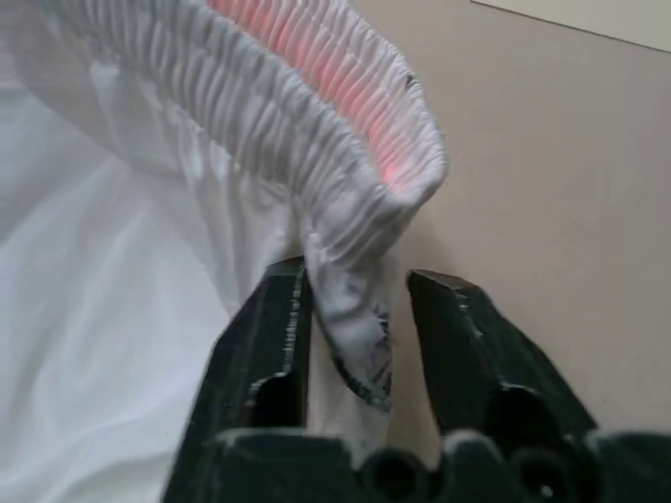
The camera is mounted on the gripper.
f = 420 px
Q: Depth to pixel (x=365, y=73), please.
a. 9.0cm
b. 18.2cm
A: a
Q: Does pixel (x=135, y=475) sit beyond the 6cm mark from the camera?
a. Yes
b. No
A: a
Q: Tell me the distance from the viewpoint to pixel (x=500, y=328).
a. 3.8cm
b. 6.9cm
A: b
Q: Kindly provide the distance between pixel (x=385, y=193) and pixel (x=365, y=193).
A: 0.3cm
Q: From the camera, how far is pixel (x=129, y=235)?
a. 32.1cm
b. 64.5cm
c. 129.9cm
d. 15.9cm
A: d
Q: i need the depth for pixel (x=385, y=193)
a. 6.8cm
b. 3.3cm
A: a
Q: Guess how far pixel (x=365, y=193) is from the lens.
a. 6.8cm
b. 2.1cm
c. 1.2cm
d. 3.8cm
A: a
